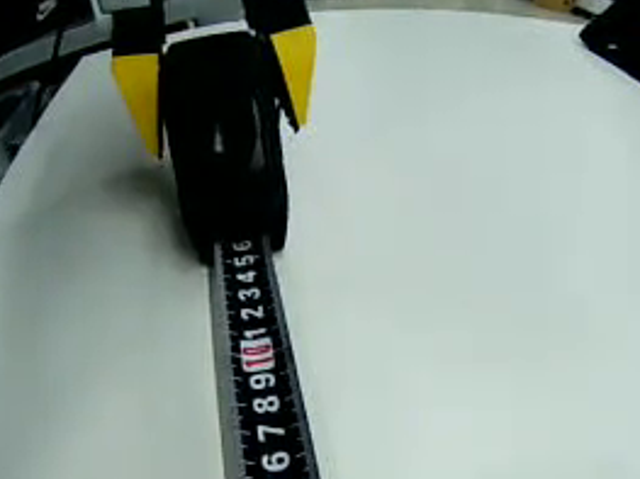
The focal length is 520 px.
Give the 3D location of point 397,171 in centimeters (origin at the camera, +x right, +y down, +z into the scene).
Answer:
(4.1, -3.8, 27.4)

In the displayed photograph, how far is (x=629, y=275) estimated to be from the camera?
21.2cm

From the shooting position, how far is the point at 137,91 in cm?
20.9

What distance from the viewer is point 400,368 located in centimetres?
17.2

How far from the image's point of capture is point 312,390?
166mm

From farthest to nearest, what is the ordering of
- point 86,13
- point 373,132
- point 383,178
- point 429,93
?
point 86,13
point 429,93
point 373,132
point 383,178

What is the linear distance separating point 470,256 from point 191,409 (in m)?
0.133

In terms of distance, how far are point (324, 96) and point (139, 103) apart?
175 mm

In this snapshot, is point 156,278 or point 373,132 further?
point 373,132

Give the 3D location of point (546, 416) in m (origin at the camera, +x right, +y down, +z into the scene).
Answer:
(0.077, 0.056, 0.155)

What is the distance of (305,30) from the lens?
0.219 meters

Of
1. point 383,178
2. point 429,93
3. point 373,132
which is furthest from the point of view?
point 429,93

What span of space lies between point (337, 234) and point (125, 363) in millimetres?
107

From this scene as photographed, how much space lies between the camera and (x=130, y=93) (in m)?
0.208

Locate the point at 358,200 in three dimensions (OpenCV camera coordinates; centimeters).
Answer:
(1.9, -1.9, 25.3)

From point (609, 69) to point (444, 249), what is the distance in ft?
1.306

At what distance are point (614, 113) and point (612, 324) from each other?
258mm

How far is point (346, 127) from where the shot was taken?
12.48 inches

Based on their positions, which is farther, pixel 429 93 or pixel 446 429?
pixel 429 93

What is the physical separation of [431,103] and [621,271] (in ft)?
0.599

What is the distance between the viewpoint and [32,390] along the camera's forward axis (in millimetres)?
170

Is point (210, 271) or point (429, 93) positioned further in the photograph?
point (429, 93)

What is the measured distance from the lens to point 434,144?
0.982ft
